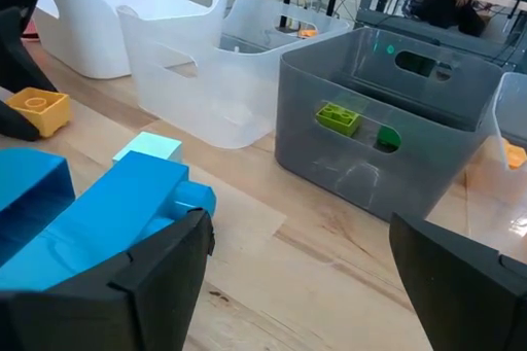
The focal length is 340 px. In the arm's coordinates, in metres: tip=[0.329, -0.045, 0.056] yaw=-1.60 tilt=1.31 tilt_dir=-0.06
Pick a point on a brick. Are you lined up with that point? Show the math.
Brick: at (38, 110)
Spot straight below the gripper: (271, 344)
Error right in the image ≈ -0.175 m
Error up in the image ≈ 0.145 m
Image right, in the arm's axes = (cos(yaw), sin(yaw)) = (cos(-1.60), sin(-1.60)) = (-0.029, -1.000)
Image up, in the arm's axes = (-sin(yaw), cos(yaw)) = (1.000, -0.029)
Move = error right × image right + error up × image up = -0.175 × (-0.029, -1.000) + 0.145 × (1.000, -0.029) = (0.150, 0.171) m
Goal = tip + move = (0.329, -0.045) + (0.150, 0.171) = (0.479, 0.126) m
Distance to move = √(0.150² + 0.171²) = 0.227 m
Lined up (within 0.02 m)? 0.227 ≥ 0.02, so no
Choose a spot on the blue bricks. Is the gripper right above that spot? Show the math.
Blue bricks: at (95, 212)
Spot straight below the gripper: (271, 344)
Error right in the image ≈ -0.089 m
Error up in the image ≈ 0.038 m
Image right, in the arm's axes = (cos(yaw), sin(yaw)) = (cos(-1.60), sin(-1.60)) = (-0.029, -1.000)
Image up, in the arm's axes = (-sin(yaw), cos(yaw)) = (1.000, -0.029)
Move = error right × image right + error up × image up = -0.089 × (-0.029, -1.000) + 0.038 × (1.000, -0.029) = (0.041, 0.088) m
Goal = tip + move = (0.329, -0.045) + (0.041, 0.088) = (0.370, 0.043) m
Distance to move = √(0.041² + 0.088²) = 0.097 m
Lined up (within 0.02 m)? 0.097 ≥ 0.02, so no
